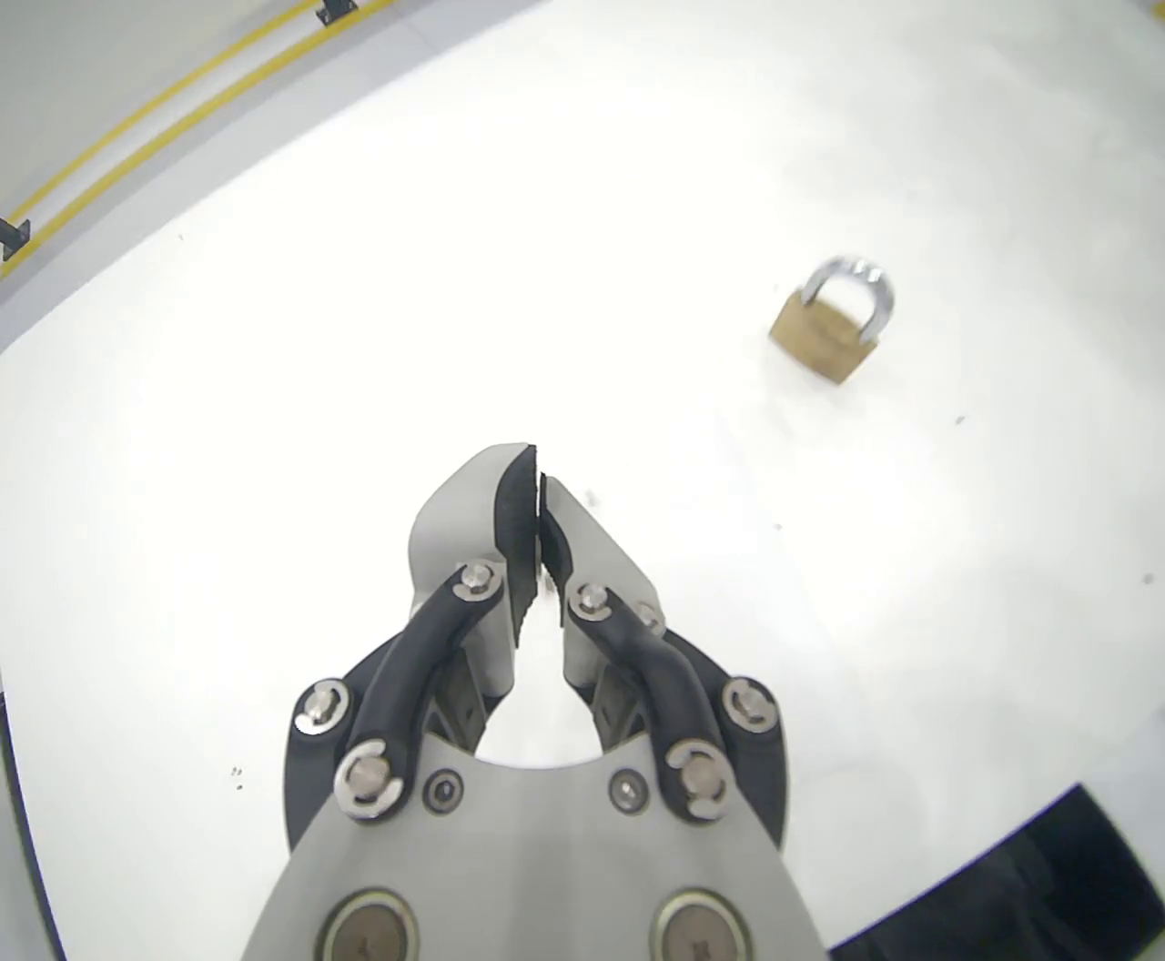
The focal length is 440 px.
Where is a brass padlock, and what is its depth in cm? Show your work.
Pixel: (815, 331)
Edges: (797, 360), (881, 268)
Span in the image = √((881 - 797)² + (360 - 268)²) = 125 px
Physical span ≈ 5.4 cm
Distance from the camera = focal length × physical span / span in the image = 440 × 5.4 / 125 = 19.0 cm
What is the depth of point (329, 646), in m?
0.223
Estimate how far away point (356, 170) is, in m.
0.308
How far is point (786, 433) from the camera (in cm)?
21.6
